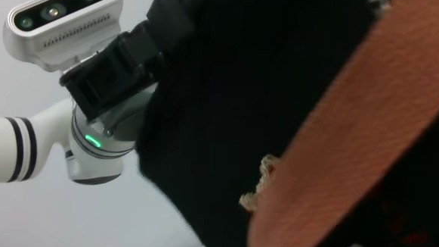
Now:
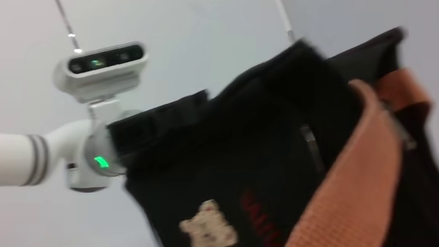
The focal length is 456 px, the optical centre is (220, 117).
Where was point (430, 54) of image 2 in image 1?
out of view
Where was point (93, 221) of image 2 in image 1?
[119, 201]
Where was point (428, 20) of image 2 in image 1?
out of view
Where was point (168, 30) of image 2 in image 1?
out of view
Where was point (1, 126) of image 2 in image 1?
[4, 104]
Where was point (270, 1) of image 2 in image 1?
out of view
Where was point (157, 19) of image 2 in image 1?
out of view
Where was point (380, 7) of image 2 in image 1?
out of view
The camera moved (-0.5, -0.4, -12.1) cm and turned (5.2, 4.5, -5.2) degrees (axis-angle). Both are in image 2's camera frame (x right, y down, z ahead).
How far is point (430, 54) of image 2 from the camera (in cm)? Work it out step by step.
Match in image 1: out of view, so can't triangulate
Depth by eye: about 62.9 cm
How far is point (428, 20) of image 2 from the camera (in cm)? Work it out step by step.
Match in image 1: out of view, so can't triangulate
Depth by eye: about 61.5 cm
